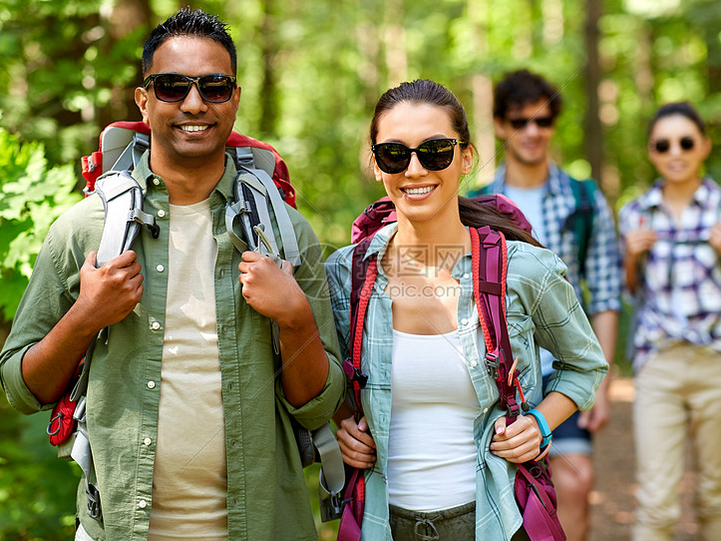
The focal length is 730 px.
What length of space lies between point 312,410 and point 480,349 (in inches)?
24.2

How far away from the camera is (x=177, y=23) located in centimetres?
252

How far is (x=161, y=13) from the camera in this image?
1025 centimetres

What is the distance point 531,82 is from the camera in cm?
434

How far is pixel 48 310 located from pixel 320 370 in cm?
94

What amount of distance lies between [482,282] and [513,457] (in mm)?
606

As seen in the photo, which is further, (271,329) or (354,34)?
(354,34)

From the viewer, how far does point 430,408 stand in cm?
254

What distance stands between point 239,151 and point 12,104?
9.86 feet

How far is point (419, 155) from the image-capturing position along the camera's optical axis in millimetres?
2553

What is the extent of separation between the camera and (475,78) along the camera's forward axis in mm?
18255

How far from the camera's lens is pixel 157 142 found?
8.40 feet

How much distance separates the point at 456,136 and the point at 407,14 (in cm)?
1839

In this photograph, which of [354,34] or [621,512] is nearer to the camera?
[621,512]

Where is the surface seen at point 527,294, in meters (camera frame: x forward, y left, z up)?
(2.55, -0.59, -0.09)

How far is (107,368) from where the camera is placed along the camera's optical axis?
243cm

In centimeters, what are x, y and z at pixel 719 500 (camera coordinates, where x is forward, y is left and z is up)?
(445, -222, -142)

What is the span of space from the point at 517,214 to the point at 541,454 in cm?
95

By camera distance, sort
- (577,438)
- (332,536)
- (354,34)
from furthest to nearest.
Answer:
(354,34) > (332,536) > (577,438)

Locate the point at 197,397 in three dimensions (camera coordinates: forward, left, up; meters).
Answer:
(2.46, 0.55, -0.43)

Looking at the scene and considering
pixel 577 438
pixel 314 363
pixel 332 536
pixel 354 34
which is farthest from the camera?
pixel 354 34

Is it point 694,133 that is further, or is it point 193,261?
point 694,133

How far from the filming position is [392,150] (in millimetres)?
2583
